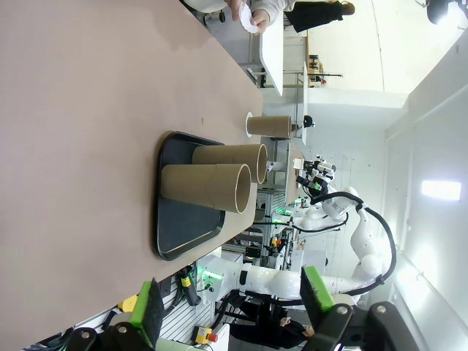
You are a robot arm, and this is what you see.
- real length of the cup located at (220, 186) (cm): 16.8
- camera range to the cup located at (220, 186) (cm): 42.7
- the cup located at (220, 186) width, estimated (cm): 7.2
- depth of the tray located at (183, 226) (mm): 588
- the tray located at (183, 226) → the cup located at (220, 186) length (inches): 8.2
